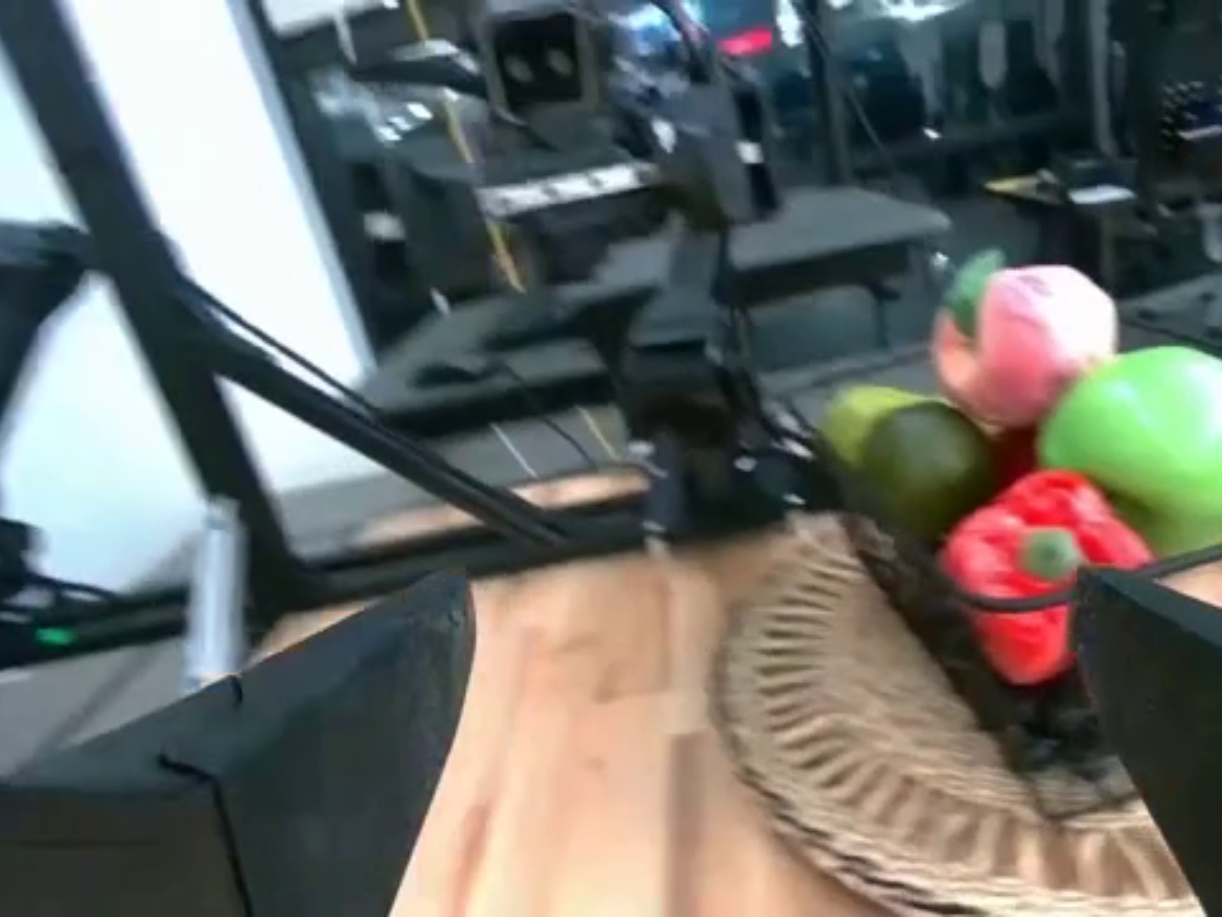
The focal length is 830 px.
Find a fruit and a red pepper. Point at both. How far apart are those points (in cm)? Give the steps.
Fruit: pixel (925, 457), depth: about 36.4 cm
Red pepper: pixel (1050, 531), depth: about 29.3 cm
Offset across the image: about 3.7 cm
Depth offset = 36.4 - 29.3 = 7.1 cm
Straight-line distance = sqrt(offset across the image^2 + depth offset^2) = sqrt(3.7^2 + 7.1^2) = 8.0 cm
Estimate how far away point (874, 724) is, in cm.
40.1
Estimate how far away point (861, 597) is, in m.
0.503
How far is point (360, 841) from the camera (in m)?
0.077
